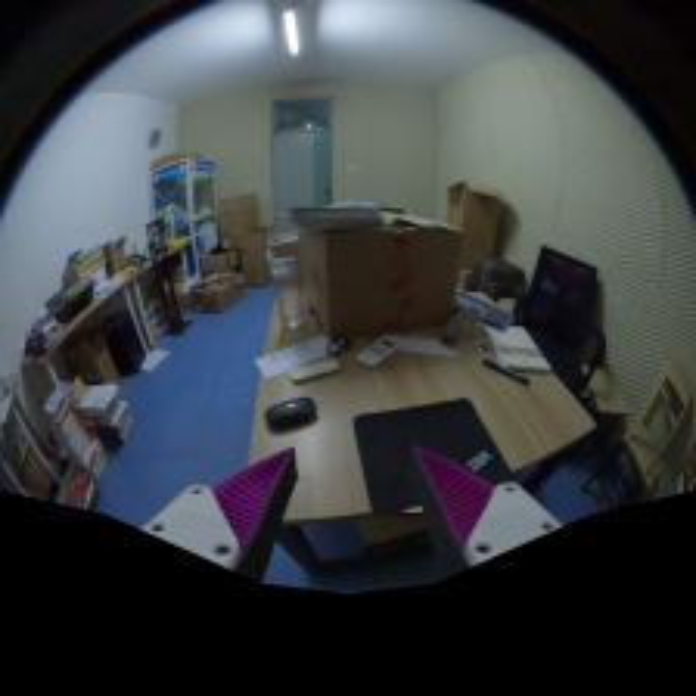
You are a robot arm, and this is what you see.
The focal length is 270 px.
> need distance the surface at (156, 464) to the wooden table located at (312, 452)
In m, please. Digits only.
1.27
> Can you tell how far the large cardboard box located at (386, 274) is from the camera, in m? Digits only.
0.69
> Estimate the true distance between the surface at (318, 290) and the surface at (169, 343). In m, please. Digits only.
2.11
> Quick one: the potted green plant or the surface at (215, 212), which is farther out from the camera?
Not found.
> is the surface at (293, 135) closer than 4.3 metres to the camera
(Y/N)
Y.
> depth from camera for the dark mouse
In m, please. Digits only.
0.50
